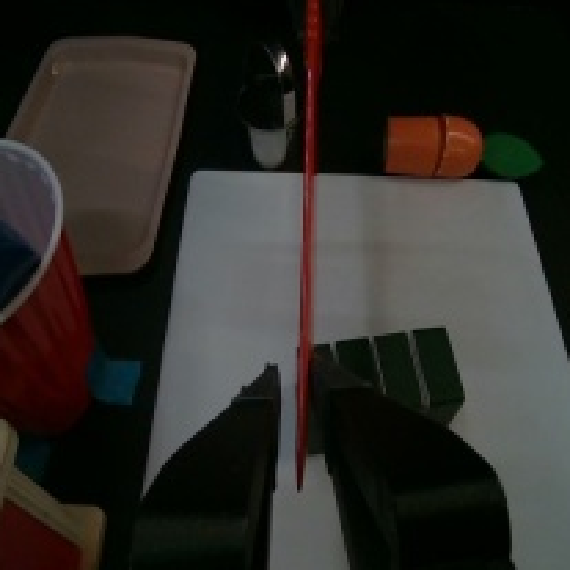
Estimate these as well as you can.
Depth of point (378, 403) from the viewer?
about 10.3 centimetres
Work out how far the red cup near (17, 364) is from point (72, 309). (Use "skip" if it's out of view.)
about 3.4 centimetres
